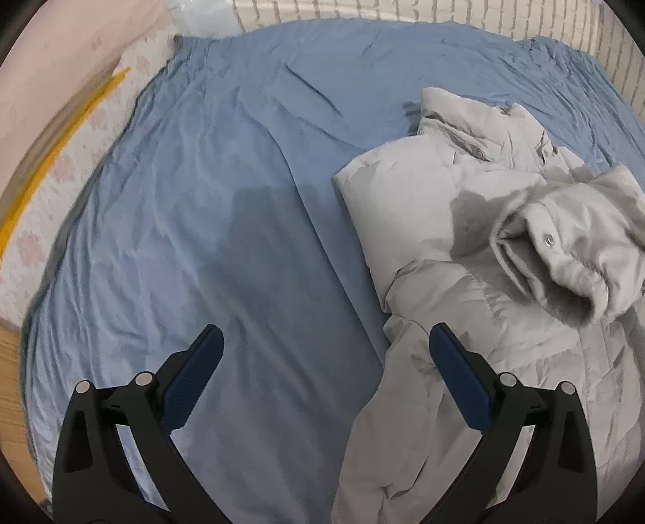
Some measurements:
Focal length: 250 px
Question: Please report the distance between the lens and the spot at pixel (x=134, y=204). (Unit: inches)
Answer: That's 13.2 inches.

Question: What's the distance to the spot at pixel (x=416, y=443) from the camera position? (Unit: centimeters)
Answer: Roughly 11.8 centimeters from the viewpoint.

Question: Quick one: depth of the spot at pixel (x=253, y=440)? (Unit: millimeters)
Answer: Looks like 192 millimeters.

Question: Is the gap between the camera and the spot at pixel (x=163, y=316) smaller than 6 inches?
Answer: no

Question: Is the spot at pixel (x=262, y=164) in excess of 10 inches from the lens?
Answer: yes

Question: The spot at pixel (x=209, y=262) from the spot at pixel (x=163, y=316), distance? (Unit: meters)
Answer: They're about 0.086 meters apart.

